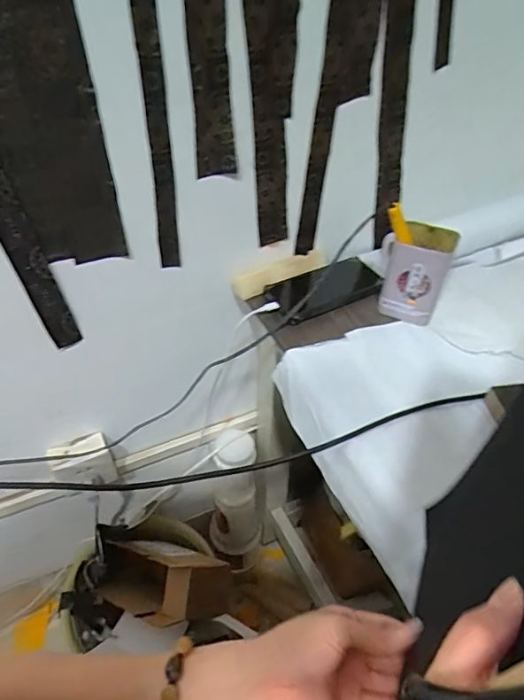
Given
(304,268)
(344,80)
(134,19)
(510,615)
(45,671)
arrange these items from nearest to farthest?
(510,615) → (45,671) → (134,19) → (344,80) → (304,268)

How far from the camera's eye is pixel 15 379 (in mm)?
677

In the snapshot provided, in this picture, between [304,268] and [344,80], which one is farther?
[304,268]

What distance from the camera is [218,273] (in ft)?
2.237

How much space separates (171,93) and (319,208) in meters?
0.272

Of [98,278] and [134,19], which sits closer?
[134,19]

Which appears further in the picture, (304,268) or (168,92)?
(304,268)

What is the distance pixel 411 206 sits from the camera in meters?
0.744

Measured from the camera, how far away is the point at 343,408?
597 mm

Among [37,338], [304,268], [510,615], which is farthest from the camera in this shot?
[304,268]

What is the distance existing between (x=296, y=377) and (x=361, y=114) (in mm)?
337

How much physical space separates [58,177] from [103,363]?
28.8 centimetres

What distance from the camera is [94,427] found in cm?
77.3

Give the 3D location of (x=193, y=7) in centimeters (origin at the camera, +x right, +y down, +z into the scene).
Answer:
(-6.5, -32.5, 47.4)

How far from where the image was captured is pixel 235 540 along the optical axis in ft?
3.361

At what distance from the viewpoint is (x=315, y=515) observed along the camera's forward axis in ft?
3.678

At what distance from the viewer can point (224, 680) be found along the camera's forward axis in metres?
0.353

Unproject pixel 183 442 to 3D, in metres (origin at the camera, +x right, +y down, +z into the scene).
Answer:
(-0.142, 0.168, 0.906)

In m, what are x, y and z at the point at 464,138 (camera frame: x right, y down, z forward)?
(0.284, -0.296, 0.699)

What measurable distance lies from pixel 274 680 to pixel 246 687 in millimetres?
20

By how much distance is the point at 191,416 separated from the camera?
872 millimetres

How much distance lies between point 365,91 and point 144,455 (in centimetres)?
66.6

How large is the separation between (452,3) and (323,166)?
22.7 cm
